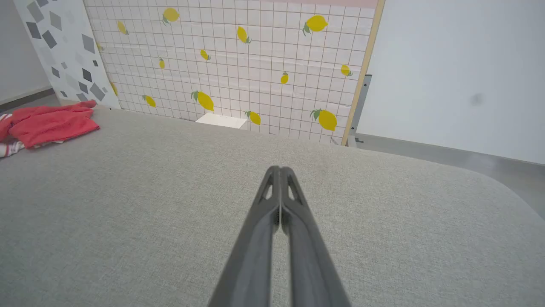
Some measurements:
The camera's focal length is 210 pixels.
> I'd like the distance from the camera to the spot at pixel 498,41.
Maybe 749 millimeters.
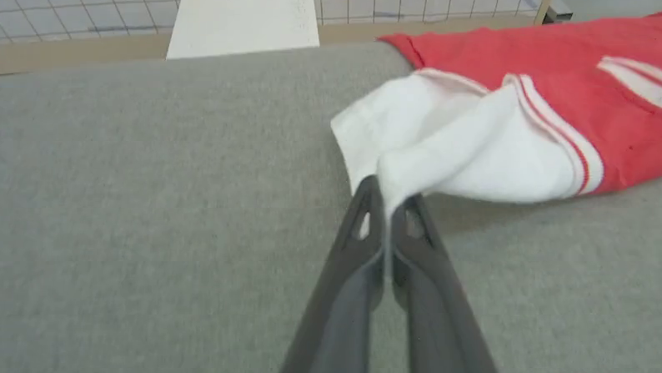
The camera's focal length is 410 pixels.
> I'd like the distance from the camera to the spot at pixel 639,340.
Maybe 130 millimeters.
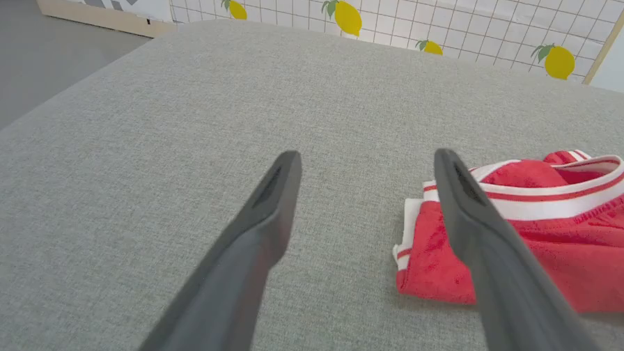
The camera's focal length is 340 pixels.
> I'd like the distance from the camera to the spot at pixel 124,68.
Maybe 374 millimeters.
